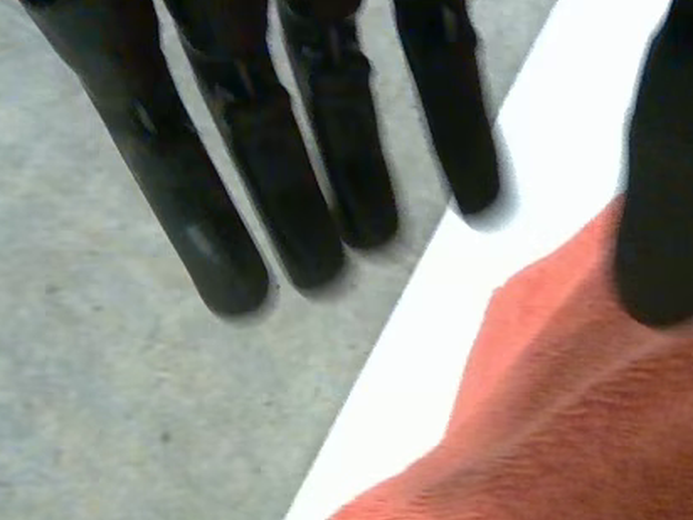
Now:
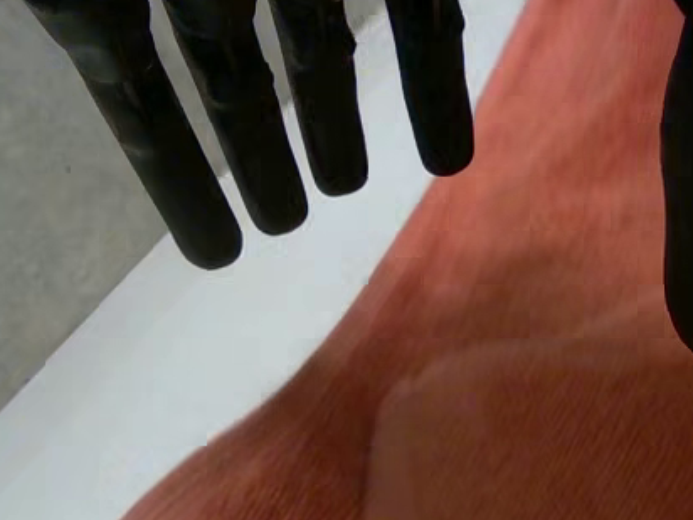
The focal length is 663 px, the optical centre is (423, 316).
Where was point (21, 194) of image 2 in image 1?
[236, 322]
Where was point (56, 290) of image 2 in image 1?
[290, 417]
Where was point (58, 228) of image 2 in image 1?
[278, 349]
